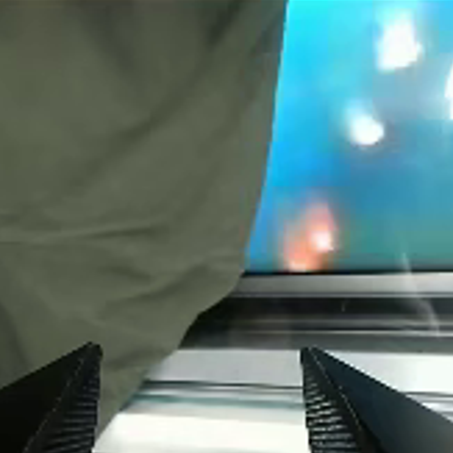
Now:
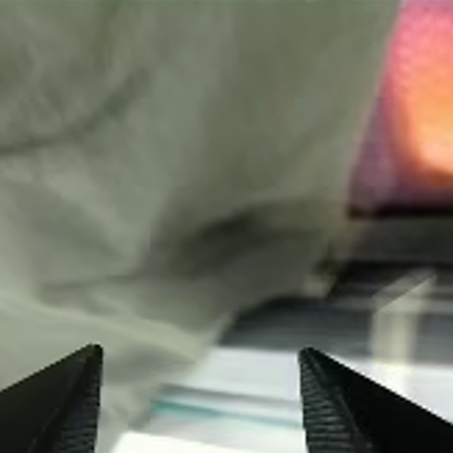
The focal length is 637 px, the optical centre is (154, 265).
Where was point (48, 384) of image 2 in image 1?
on the gripper
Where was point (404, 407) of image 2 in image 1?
on the gripper
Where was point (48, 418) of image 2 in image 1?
on the gripper
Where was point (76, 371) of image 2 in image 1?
on the gripper
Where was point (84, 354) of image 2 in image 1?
on the gripper
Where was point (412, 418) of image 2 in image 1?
on the gripper
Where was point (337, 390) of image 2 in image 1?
on the gripper
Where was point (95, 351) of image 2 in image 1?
on the gripper
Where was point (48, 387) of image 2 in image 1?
on the gripper
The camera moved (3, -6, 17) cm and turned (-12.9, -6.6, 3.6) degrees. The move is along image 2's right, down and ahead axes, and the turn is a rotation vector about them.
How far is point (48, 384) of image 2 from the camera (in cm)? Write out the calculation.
Match in image 1: it moves with the camera, so can't triangulate
Depth ≈ 13.7 cm
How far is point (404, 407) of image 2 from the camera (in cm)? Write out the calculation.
Match in image 1: it moves with the camera, so can't triangulate
Depth ≈ 12.5 cm
